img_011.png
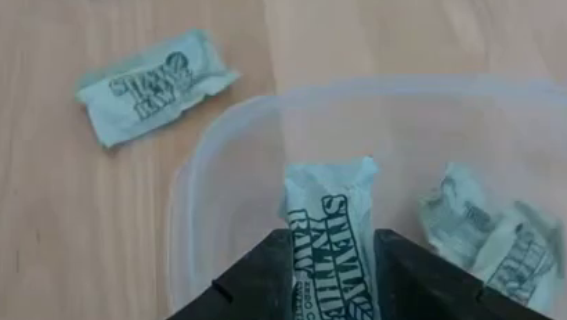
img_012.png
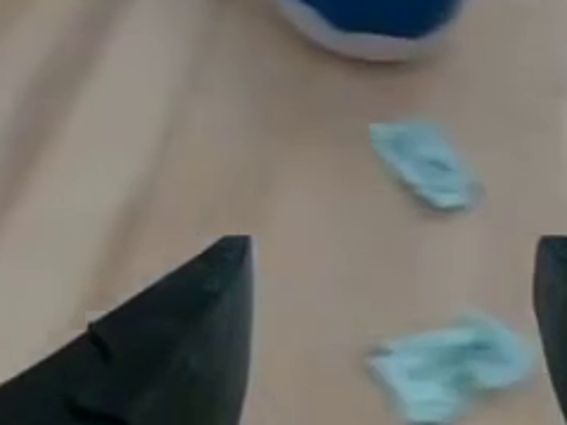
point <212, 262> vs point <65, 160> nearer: point <212, 262>
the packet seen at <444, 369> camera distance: 28.0cm
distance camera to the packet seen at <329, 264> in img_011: 9.6cm
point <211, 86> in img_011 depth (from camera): 17.0cm
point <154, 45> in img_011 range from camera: 17.3cm
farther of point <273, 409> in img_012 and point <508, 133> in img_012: point <508, 133> in img_012
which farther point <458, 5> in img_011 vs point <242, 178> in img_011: point <458, 5> in img_011
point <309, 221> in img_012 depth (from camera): 31.7cm
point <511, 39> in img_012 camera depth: 43.3cm
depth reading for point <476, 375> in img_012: 28.1cm
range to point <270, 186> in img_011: 15.8cm
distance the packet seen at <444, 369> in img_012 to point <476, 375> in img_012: 1.2cm
